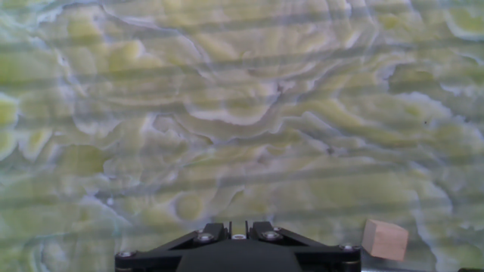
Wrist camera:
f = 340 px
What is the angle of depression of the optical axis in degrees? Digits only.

88

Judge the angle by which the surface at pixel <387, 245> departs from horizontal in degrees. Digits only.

2

